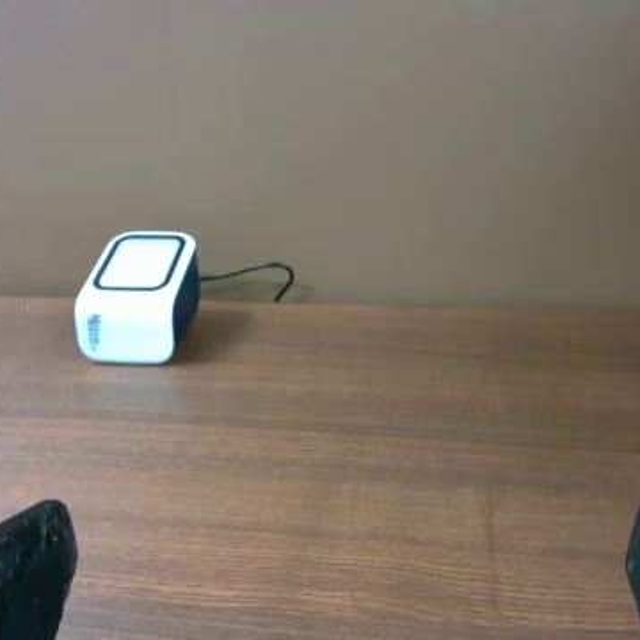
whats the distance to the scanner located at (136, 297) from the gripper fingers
approx. 44.7cm
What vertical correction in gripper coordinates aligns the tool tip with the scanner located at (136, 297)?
11.9cm down
